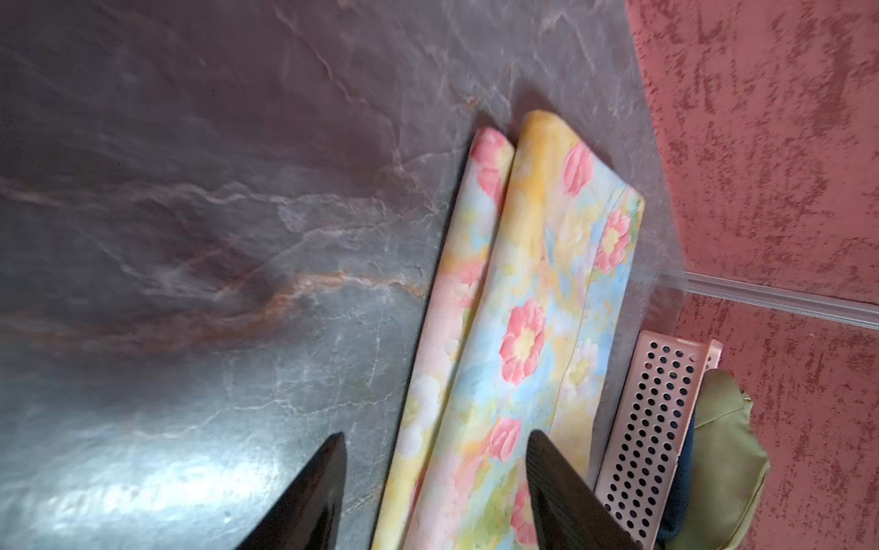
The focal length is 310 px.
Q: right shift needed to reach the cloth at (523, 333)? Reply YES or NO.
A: YES
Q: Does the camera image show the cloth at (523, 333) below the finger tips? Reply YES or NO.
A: NO.
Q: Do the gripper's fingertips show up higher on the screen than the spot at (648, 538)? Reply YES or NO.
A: YES.
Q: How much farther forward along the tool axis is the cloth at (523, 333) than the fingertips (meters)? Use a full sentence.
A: Looking down the gripper's axis, the fingertips are behind the cloth at (523, 333) by 0.081 meters.
